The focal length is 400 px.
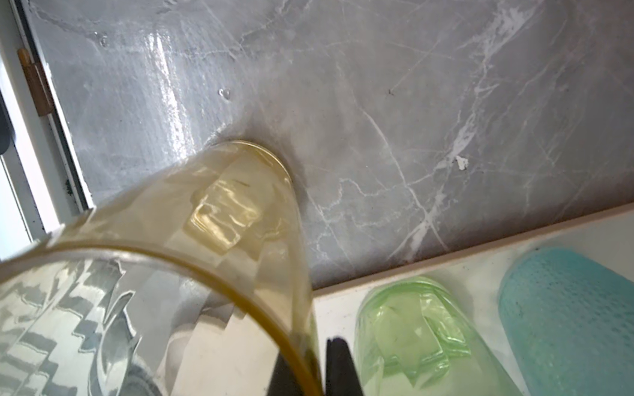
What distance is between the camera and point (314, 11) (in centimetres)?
18.6

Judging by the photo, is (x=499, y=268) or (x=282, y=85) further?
(x=499, y=268)

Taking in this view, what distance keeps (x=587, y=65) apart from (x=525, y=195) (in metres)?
0.07

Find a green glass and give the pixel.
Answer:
(421, 373)

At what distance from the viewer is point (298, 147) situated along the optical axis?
0.21 meters

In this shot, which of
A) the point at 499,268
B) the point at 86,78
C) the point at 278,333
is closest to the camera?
the point at 278,333

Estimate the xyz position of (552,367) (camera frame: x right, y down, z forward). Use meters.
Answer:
(0.093, 0.061, 0.169)

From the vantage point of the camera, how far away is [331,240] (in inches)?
8.91

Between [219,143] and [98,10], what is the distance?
0.08 m

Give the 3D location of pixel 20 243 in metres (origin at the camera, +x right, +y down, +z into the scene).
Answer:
(-0.163, 0.022, 0.232)

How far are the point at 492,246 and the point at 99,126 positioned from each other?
8.44 inches

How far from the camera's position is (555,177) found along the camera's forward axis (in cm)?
21.3

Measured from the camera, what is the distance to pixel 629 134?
0.20 meters

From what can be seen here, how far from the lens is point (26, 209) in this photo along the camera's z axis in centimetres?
22.6

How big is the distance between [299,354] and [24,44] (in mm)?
214

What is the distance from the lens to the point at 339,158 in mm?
211

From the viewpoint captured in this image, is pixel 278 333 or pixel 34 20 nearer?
pixel 278 333

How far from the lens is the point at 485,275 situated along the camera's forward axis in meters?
0.23
